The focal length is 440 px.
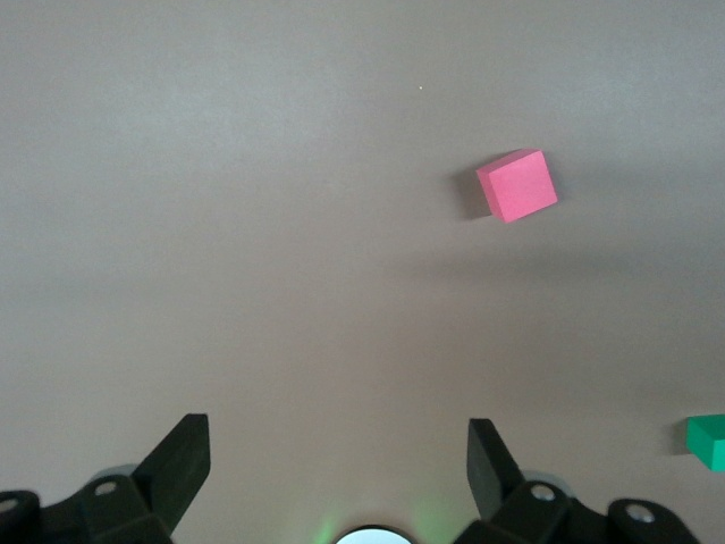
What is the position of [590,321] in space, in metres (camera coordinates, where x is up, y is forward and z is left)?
(-0.065, 0.568, -0.298)

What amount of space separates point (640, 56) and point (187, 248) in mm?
574

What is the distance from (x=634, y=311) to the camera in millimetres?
562

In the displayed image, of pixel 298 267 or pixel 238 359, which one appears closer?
pixel 298 267

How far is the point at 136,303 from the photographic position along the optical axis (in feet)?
1.932

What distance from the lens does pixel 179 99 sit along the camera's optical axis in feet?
1.678

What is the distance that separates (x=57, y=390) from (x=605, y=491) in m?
0.820

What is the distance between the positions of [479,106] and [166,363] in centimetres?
52.9

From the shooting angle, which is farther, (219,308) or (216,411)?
(216,411)

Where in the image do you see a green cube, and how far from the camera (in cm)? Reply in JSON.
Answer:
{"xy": [709, 438], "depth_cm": 56.6}

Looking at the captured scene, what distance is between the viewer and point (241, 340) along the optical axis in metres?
0.598

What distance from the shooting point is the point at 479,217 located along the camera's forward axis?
53.6 cm

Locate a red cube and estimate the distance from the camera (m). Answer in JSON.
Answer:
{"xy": [517, 187], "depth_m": 0.465}

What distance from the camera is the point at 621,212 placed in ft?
1.728

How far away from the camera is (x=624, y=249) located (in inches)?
21.23

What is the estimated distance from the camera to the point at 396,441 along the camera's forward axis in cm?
63.4

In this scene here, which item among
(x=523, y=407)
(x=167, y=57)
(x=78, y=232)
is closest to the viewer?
(x=167, y=57)

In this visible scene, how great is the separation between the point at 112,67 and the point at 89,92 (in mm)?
42

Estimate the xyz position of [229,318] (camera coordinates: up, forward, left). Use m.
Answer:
(-0.062, 0.589, 0.178)
